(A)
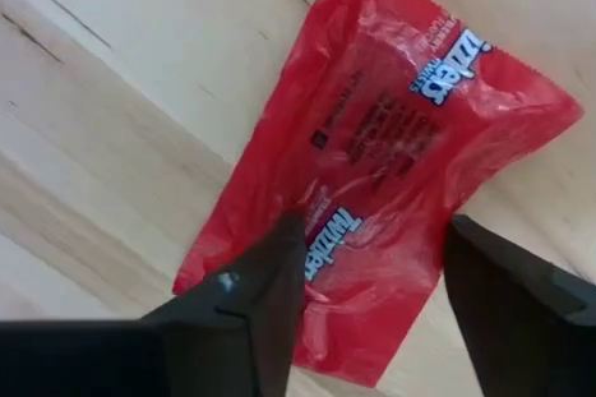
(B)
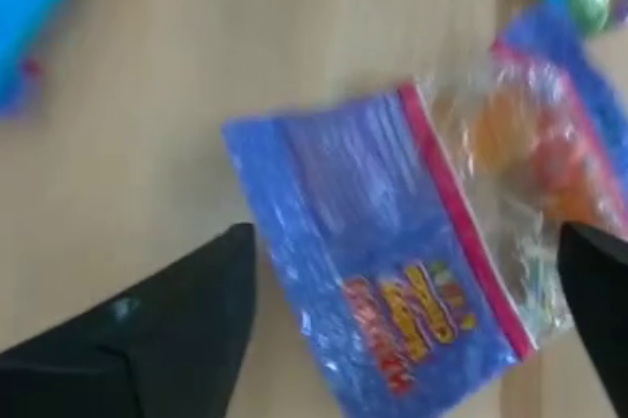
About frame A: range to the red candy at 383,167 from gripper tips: 3 cm
